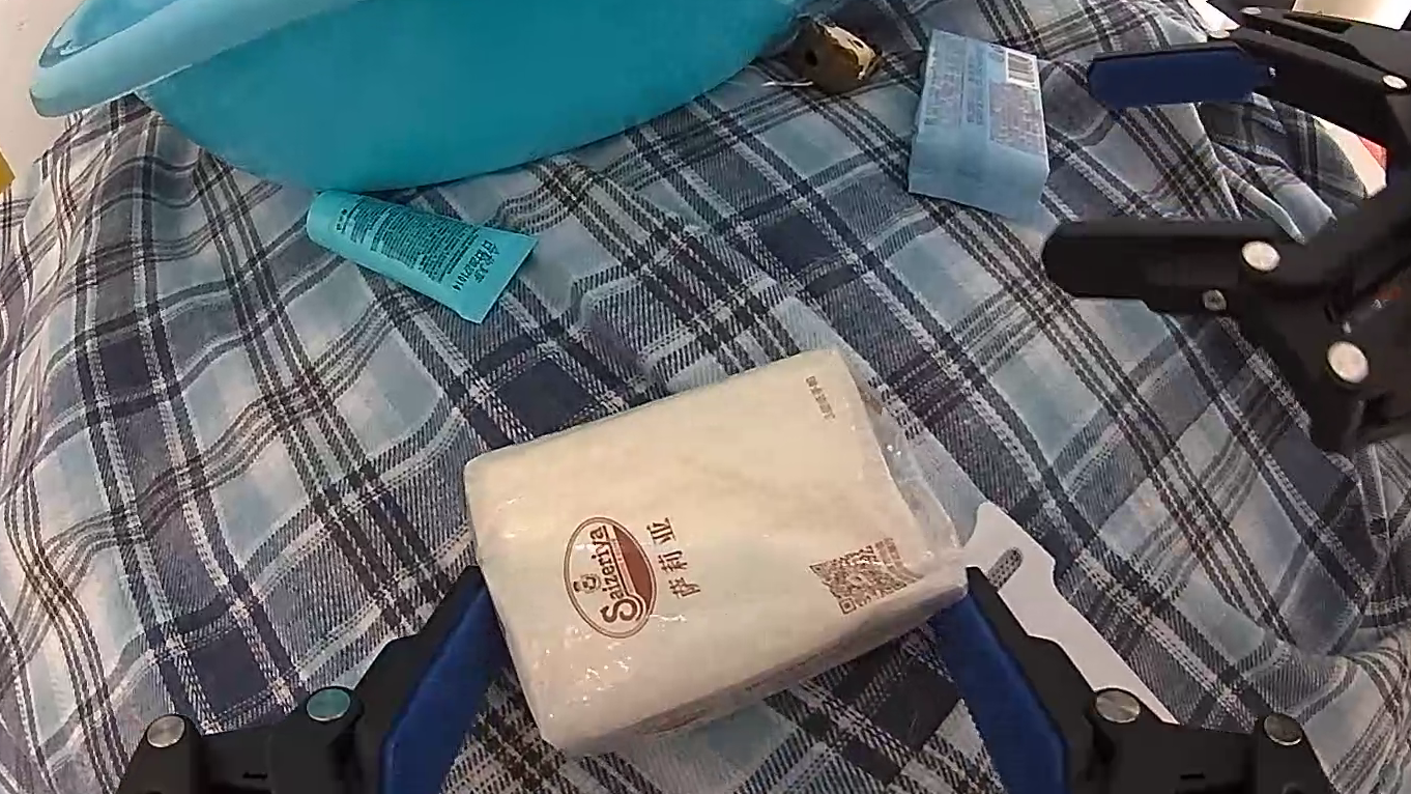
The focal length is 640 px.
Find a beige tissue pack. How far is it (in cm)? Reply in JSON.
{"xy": [698, 551], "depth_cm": 10.1}
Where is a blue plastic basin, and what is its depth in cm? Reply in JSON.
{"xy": [496, 27], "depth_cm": 10.7}
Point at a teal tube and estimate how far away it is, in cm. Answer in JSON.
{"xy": [462, 265], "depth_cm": 15.0}
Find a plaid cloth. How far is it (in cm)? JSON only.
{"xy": [185, 444], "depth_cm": 12.6}
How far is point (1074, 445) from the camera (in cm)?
13.8
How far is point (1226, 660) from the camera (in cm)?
10.8
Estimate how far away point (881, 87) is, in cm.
20.6
